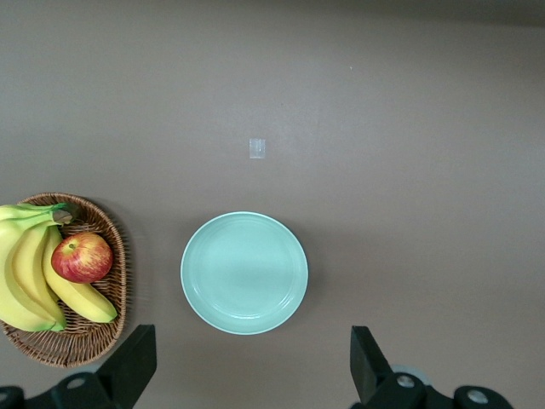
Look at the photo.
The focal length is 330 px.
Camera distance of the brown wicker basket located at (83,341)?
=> Approximately 541 millimeters.
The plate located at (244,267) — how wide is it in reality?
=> Approximately 198 millimeters.
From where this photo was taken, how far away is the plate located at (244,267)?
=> Approximately 529 millimeters.
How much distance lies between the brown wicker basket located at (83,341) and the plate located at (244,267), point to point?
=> Approximately 295 millimeters.
